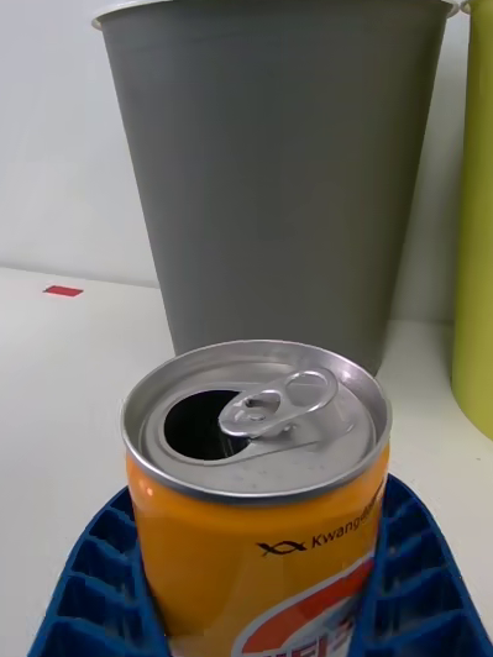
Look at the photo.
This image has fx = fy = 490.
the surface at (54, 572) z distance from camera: 214 mm
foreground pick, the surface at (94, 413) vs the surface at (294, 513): The surface at (294, 513)
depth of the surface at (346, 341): 301 mm
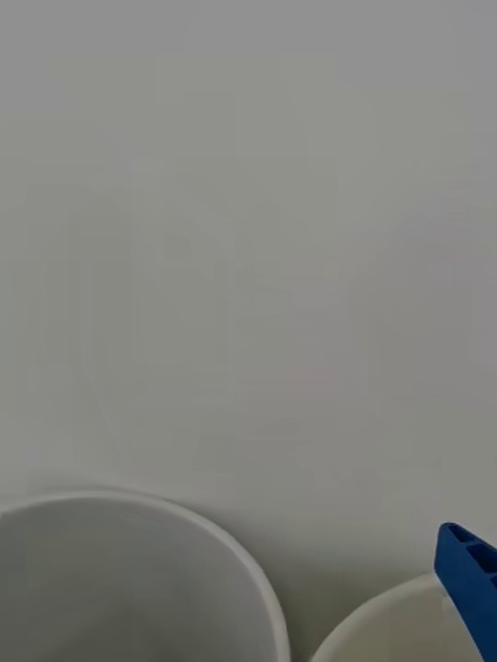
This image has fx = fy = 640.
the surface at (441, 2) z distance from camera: 245 mm
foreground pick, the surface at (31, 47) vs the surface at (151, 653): The surface at (31, 47)
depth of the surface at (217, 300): 296 mm
